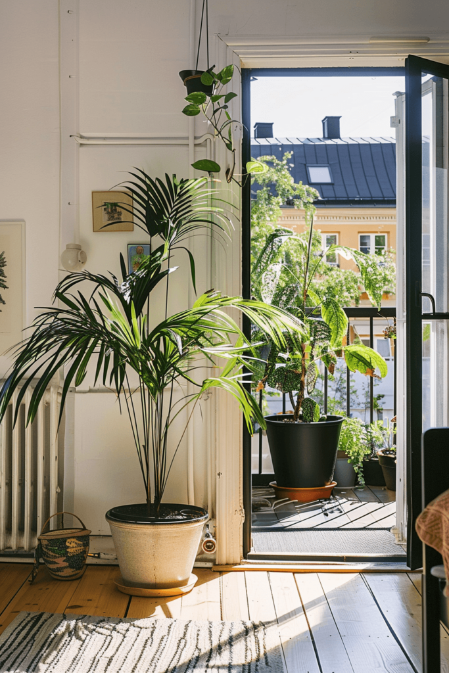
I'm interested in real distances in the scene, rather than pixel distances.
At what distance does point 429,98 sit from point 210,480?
75.4 inches

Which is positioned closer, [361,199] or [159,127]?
[159,127]

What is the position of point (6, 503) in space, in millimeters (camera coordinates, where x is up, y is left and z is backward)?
(-723, 944, -2566)

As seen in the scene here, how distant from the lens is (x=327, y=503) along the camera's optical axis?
353 centimetres

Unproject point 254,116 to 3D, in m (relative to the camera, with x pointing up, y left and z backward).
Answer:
(0.98, -0.13, -2.63)

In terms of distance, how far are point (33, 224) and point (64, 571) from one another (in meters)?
1.45

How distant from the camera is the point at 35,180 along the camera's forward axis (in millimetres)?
2582

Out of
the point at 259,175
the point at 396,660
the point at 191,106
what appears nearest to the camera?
the point at 396,660

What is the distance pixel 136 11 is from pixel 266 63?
596 mm

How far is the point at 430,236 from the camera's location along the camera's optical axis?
258 centimetres

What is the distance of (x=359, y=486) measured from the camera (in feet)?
12.8

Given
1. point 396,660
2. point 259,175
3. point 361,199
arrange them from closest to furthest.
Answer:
1. point 396,660
2. point 259,175
3. point 361,199

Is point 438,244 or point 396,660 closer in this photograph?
point 396,660

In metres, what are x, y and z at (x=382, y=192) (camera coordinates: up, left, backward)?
(3.42, -3.76, -14.09)

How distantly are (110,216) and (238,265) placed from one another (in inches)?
23.3

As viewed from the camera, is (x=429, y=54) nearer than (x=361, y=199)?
Yes

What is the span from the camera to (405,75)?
8.23ft

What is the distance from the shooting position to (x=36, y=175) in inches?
102

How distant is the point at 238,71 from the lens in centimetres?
250

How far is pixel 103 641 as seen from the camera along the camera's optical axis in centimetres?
184

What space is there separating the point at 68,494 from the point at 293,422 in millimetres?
1407

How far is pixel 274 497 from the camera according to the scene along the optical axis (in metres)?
3.65

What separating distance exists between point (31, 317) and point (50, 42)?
119 centimetres
